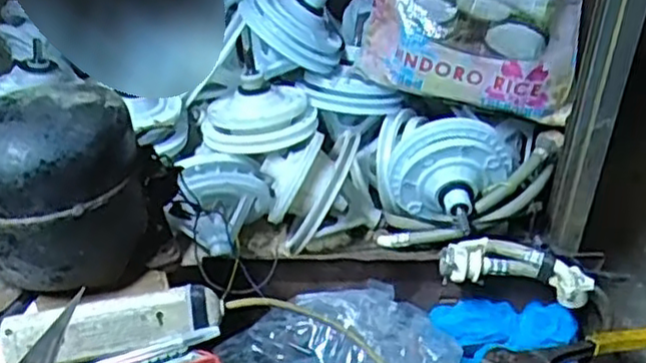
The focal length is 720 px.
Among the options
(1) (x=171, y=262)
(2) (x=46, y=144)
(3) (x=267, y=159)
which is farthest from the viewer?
(3) (x=267, y=159)

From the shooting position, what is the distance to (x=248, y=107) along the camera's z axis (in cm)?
90.5

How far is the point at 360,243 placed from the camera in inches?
36.85

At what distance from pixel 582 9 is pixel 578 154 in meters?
0.168

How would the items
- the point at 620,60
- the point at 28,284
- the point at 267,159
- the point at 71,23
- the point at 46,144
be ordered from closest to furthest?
the point at 46,144
the point at 28,284
the point at 620,60
the point at 267,159
the point at 71,23

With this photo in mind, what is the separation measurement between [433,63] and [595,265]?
30.1 cm

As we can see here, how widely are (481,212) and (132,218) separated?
0.416m

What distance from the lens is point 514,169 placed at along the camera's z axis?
34.89 inches

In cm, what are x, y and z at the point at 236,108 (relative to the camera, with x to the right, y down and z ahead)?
(-11.0, -9.2, 91.6)

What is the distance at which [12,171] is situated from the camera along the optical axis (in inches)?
21.83

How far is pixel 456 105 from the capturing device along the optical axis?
923mm

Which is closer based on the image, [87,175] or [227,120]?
[87,175]

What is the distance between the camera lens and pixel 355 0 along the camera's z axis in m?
1.097

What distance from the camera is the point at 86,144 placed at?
22.56 inches

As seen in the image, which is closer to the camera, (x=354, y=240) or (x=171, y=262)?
(x=171, y=262)

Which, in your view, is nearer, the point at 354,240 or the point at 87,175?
the point at 87,175

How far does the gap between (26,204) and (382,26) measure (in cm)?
53.5

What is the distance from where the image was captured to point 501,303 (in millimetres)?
862

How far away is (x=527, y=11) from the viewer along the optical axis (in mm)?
842

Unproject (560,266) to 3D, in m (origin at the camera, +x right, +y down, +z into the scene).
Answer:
(0.261, 0.093, 0.805)

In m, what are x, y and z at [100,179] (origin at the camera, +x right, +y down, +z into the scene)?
(-0.183, -0.001, 0.590)

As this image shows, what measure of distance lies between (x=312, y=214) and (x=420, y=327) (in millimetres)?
187

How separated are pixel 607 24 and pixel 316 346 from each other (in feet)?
1.486
